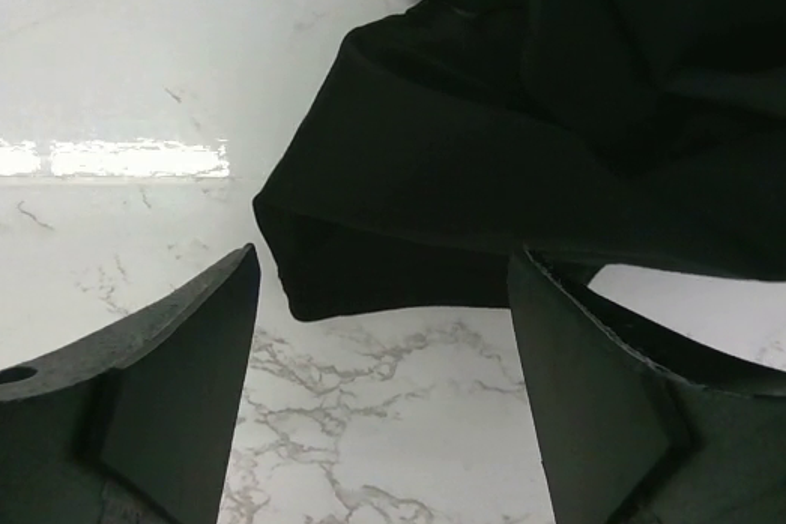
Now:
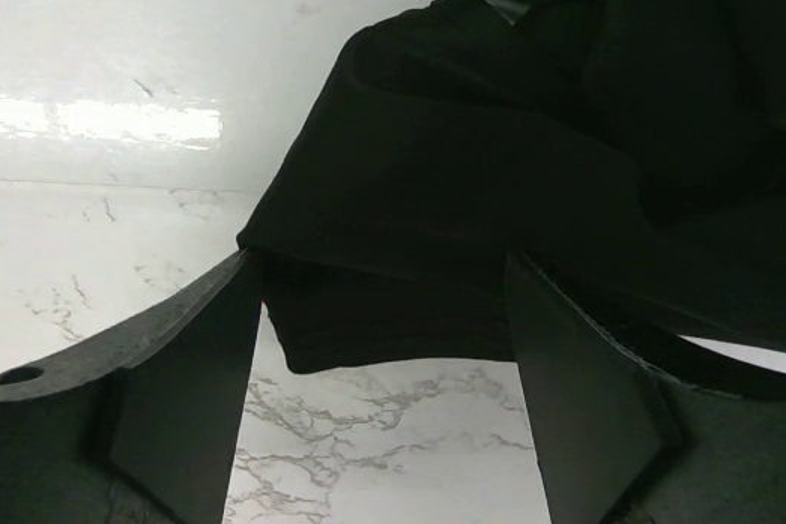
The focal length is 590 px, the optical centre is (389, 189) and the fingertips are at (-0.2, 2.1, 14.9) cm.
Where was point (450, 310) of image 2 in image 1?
[429, 262]
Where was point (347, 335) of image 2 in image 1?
[347, 291]
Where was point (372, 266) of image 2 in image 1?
[364, 225]
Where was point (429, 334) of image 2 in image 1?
[414, 285]
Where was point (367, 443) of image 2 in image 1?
[368, 394]
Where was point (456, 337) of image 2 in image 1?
[436, 287]
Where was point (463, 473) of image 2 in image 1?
[453, 418]
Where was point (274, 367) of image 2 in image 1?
[285, 326]
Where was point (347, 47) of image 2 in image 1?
[346, 40]
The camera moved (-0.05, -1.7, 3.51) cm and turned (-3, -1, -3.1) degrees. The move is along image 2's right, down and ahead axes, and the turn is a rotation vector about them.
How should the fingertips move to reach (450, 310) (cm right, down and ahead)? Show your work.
Same point in image 1: (429, 262)
Lens distortion: small
With the camera's turn undone = (429, 262) rotated by (3, 1, 3.1) degrees = (436, 233)
Parallax in y = 233 - 310 = -77 px
Pixels from centre = 233 - 189 = 44 px
Depth = (focal length * move down - pixels from centre * move ahead) / parallax = (590 * (-1.7) - 44 * 3.51) / (-77) = (-1003 - 154.44) / (-77) = -1157.44 / (-77) = 15.0 cm
Right of the camera = (x - centre x) * depth / focal length = (450 - 389) * 15.0 / 590 = 1.6 cm
Down from the camera = (y - centre y) * depth / focal length = (310 - 189) * 15.0 / 590 = 3.1 cm
From the fingertips = (right, down, depth) - fingertips = (1.6, 3.1, 15.0) - (-0.2, 2.1, 14.9) = (1.8, 1.0, 0.1) cm
Between the fingers? yes
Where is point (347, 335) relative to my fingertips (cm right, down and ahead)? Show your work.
Same point in image 1: (347, 291)
Lens distortion: small
With the camera's turn undone = (347, 291) rotated by (3, 1, 3.1) degrees = (353, 257)
Parallax in y = 257 - 335 = -78 px
Pixels from centre = 257 - 189 = 68 px
Depth = (focal length * move down - pixels from centre * move ahead) / parallax = (590 * (-1.7) - 68 * 3.51) / (-78) = (-1003 - 238.68) / (-78) = -1241.68 / (-78) = 15.9 cm
Right of the camera = (x - centre x) * depth / focal length = (347 - 389) * 15.9 / 590 = -1.1 cm
Down from the camera = (y - centre y) * depth / focal length = (335 - 189) * 15.9 / 590 = 3.9 cm
From the fingertips = (right, down, depth) - fingertips = (-1.1, 3.9, 15.9) - (-0.2, 2.1, 14.9) = (-0.9, 1.8, 1.0) cm
Between the fingers? no
